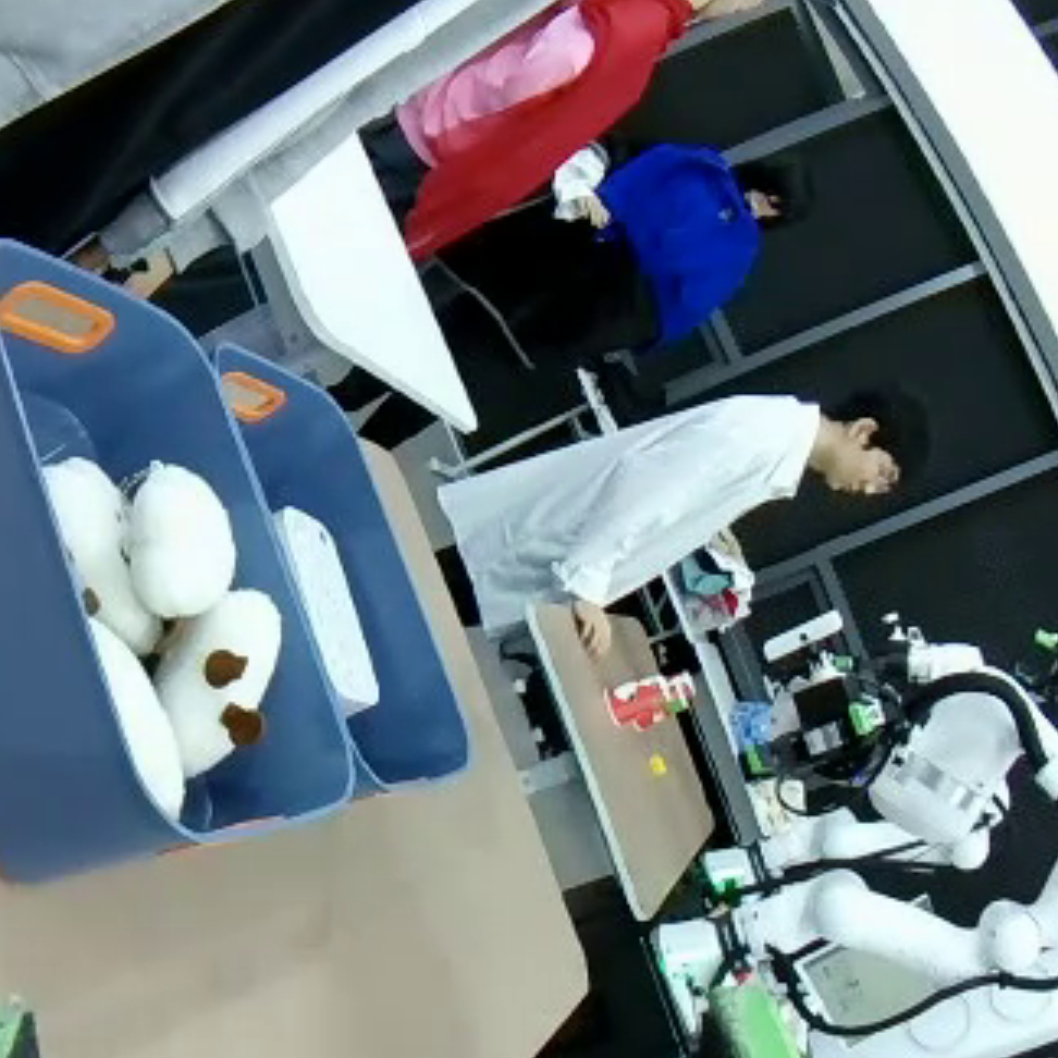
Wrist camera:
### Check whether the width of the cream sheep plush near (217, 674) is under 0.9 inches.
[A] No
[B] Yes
A

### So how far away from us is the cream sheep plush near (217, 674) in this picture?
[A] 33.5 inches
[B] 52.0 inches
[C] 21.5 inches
C

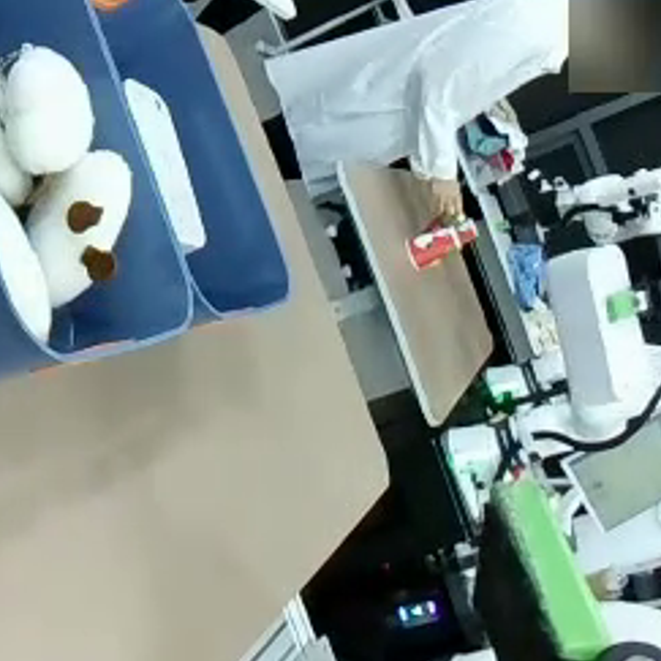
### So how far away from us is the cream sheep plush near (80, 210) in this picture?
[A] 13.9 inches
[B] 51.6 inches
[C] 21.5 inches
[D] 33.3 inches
C

